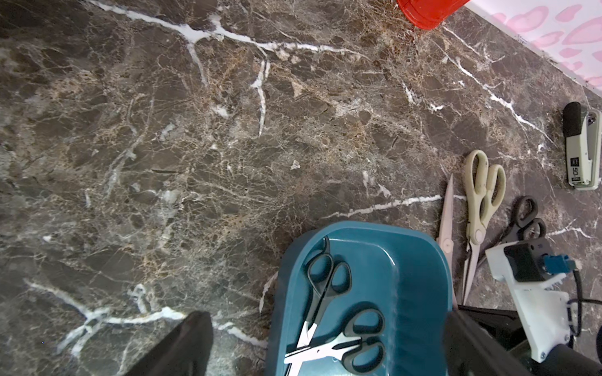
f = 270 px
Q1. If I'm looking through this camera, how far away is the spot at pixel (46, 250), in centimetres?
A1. 20.6 cm

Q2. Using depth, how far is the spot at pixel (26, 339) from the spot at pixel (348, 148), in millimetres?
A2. 281 mm

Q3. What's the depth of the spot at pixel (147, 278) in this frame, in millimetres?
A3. 225 mm

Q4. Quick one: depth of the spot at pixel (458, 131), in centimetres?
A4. 36.3 cm

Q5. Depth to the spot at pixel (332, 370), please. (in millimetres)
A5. 269 mm

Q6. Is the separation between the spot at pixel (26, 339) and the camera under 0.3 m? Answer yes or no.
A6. Yes

